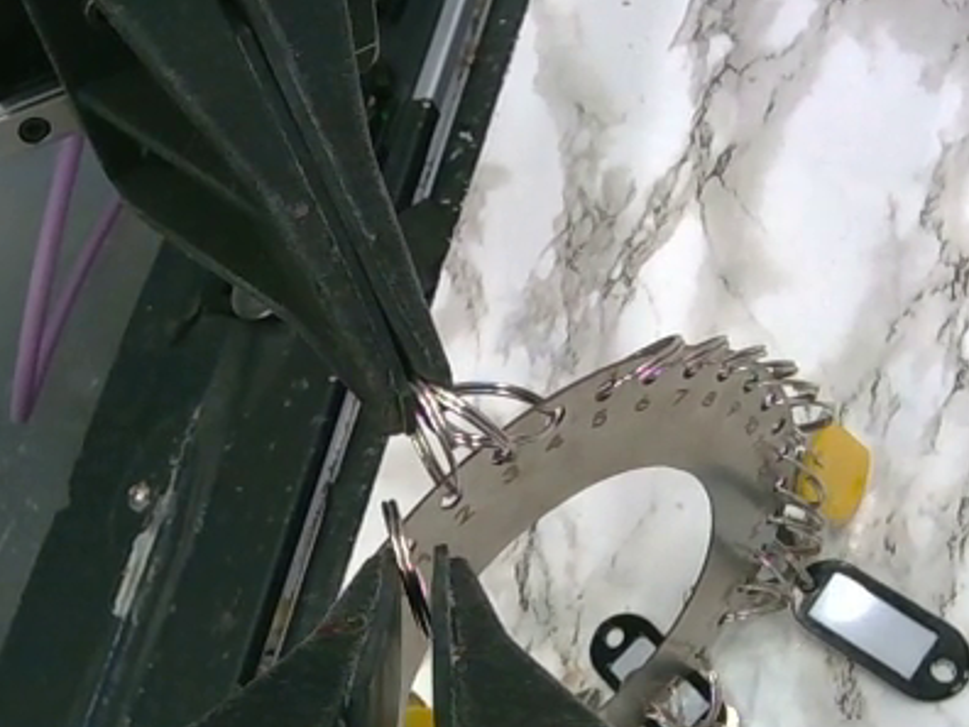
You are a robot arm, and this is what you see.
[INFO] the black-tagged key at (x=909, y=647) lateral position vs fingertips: Right by 12 cm.
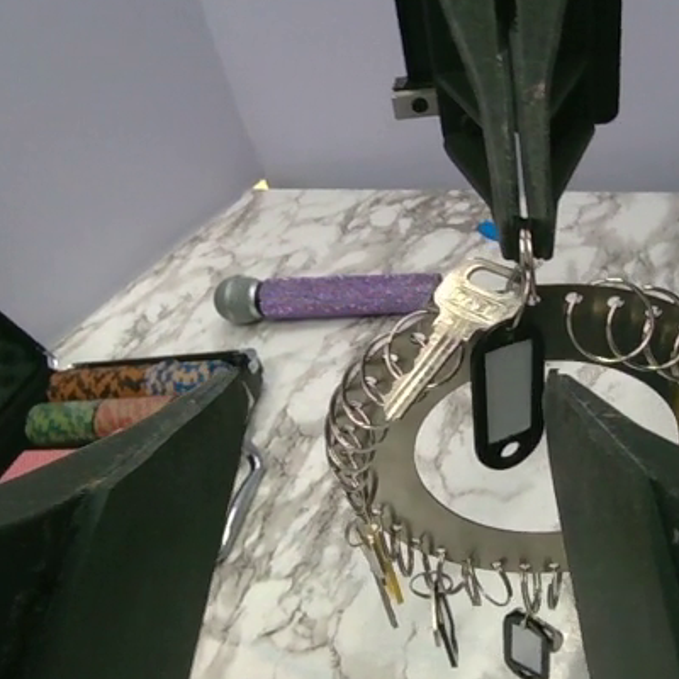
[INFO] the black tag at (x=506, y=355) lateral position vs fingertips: Right by 3 cm.
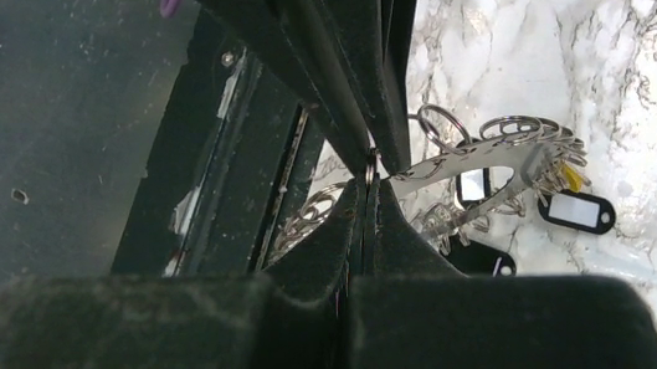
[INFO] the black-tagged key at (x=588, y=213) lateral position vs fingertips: Right by 13 cm.
